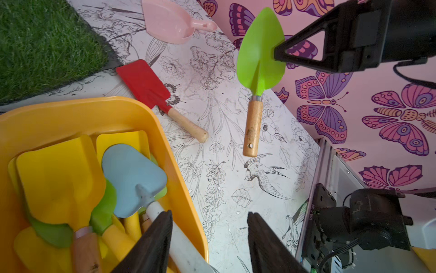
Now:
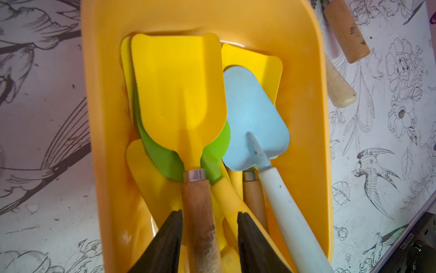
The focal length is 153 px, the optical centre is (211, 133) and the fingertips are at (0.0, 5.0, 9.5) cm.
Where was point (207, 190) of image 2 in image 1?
[91, 240]
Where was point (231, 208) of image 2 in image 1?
[116, 246]
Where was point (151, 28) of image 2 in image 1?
[37, 144]
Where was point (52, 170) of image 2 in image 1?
out of view
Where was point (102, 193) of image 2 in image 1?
out of view
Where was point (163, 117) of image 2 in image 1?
[54, 202]
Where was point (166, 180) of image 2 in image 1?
[57, 250]
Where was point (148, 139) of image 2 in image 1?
[39, 223]
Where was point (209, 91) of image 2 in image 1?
[93, 169]
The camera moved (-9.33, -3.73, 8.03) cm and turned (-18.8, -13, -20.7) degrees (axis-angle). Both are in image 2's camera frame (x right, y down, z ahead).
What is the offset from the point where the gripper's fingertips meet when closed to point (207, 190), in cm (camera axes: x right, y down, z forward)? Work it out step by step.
In image 1: (91, 240)
Lens distortion: small
Without the rotation = (91, 240) rotated by (18.8, 13, 20.7) degrees = (133, 139)
Shift in x = 133 - 207 = -74 px
Pixels from centre = 133 - 211 = -78 px
Depth = (focal length · move right - pixels from centre · move ahead) / shift = (153 · (-9.33) - (-78) · 8.03) / (-74) = (-1427.49 - (-626.34)) / (-74) = -801.15 / (-74) = 10.8 cm
Right of the camera ≈ -0.2 cm
Down from the camera ≈ 3.8 cm
From the fingertips = (right, down, depth) - fingertips = (-0.2, 3.8, 10.8) - (0.0, 5.0, 9.5) = (-0.2, -1.2, 1.3) cm
If I closed now, would that point be between the fingertips? no
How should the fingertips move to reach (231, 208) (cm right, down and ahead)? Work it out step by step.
In image 1: (116, 246)
Lens distortion: small
Without the rotation = (116, 246) rotated by (18.8, 13, 20.7) degrees = (149, 150)
Shift in x = 149 - 231 = -82 px
Pixels from centre = 149 - 211 = -62 px
Depth = (focal length · move right - pixels from centre · move ahead) / shift = (153 · (-9.33) - (-62) · 8.03) / (-82) = (-1427.49 - (-497.86)) / (-82) = -929.63 / (-82) = 11.3 cm
Right of the camera ≈ 1.5 cm
Down from the camera ≈ 5.2 cm
From the fingertips = (right, down, depth) - fingertips = (1.5, 5.2, 11.3) - (0.0, 5.0, 9.5) = (1.5, 0.2, 1.8) cm
If I closed now, would that point be between the fingertips? no
